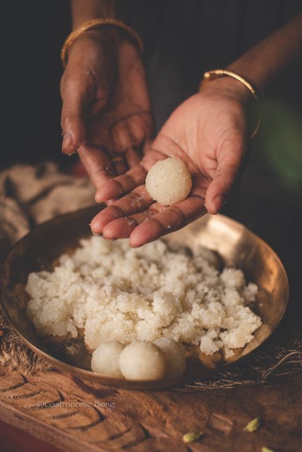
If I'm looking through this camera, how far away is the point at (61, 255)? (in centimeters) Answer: 58.7 centimeters
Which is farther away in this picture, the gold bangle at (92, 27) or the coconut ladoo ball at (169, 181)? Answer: the gold bangle
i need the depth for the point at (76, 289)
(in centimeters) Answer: 51.6 centimeters
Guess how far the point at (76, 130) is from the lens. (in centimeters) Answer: 51.6 centimeters
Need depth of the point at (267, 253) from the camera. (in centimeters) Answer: 55.5 centimeters
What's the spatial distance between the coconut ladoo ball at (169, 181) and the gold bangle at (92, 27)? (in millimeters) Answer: 196 millimeters
